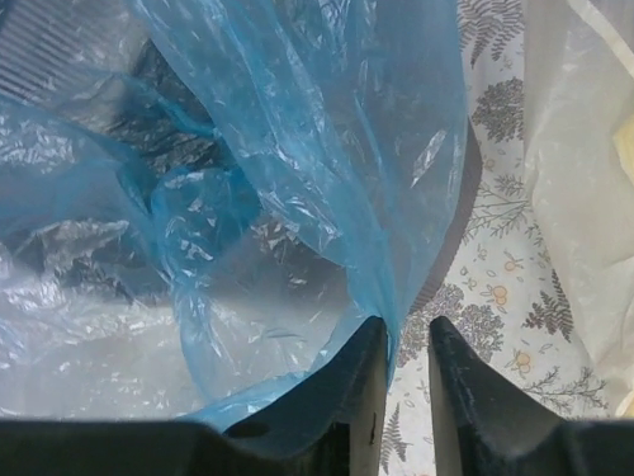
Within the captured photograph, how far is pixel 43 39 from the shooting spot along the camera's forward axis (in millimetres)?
368

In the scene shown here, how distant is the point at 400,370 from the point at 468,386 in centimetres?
40.1

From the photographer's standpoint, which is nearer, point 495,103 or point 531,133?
point 531,133

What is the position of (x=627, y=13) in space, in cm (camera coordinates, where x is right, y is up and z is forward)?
(19.6, 14.3, 32.4)

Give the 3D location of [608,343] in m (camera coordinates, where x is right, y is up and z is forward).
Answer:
(0.213, -0.077, 0.371)

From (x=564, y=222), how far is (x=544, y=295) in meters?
0.08

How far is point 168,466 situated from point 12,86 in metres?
0.38

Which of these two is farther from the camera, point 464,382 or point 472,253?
point 472,253

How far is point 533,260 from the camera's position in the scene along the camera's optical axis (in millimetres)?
444

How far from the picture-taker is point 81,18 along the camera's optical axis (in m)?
0.38

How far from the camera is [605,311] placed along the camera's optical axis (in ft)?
1.20

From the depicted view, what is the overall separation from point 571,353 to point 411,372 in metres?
0.14

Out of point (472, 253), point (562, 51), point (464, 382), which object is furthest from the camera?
point (472, 253)

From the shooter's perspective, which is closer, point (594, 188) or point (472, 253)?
point (594, 188)

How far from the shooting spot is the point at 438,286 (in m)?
0.48

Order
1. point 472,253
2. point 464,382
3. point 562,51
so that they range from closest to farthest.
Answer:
point 464,382
point 562,51
point 472,253

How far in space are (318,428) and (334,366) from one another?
3.1cm

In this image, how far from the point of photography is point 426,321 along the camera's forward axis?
1.566 ft

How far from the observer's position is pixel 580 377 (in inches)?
15.94

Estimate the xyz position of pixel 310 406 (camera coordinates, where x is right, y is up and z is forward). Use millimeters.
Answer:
(-1, -26, 86)

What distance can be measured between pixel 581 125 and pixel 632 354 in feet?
0.54

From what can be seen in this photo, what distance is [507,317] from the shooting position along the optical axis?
0.44 metres

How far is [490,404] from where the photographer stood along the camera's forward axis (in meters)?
0.08
